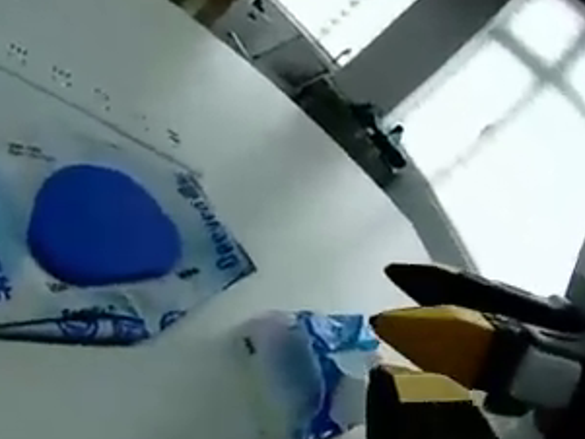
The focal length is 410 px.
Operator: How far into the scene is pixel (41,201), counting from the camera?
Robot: About 191mm from the camera.
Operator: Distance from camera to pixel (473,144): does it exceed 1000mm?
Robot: yes
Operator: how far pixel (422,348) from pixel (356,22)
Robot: Roughly 3553mm in a straight line.
